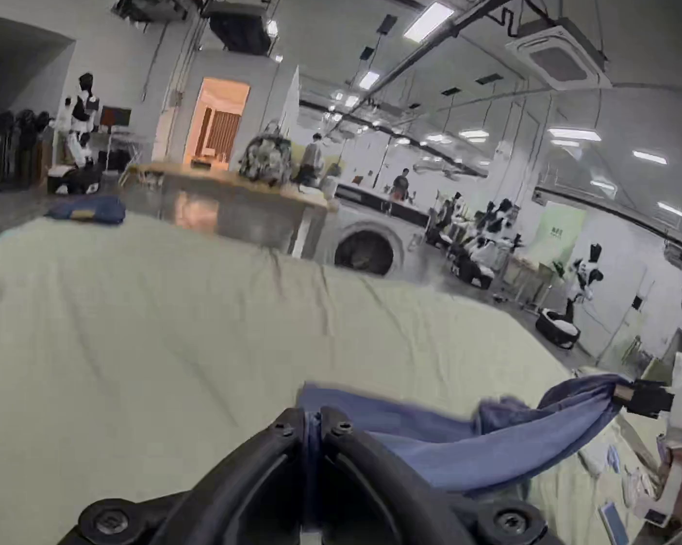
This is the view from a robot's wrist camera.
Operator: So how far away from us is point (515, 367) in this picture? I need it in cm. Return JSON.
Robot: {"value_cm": 71.6}
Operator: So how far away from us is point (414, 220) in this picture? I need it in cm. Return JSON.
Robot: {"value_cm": 152.9}
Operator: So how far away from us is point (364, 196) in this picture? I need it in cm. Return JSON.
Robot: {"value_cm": 143.8}
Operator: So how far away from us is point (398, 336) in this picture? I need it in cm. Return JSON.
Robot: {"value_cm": 65.7}
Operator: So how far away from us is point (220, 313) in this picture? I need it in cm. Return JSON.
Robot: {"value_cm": 48.9}
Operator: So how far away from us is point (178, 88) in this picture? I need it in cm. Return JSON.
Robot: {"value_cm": 433.3}
